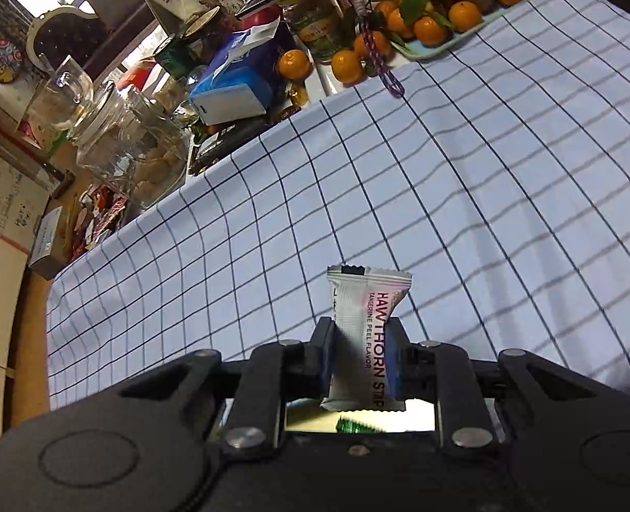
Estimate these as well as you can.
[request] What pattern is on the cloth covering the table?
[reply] It has a grid of dark lines on a pale background.
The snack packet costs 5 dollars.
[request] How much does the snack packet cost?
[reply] 5 dollars
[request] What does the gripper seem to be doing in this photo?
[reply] Picking up or holding a small packet
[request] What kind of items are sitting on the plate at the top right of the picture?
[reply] Small orange citrus fruits
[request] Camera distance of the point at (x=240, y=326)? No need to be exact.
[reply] about 14 inches
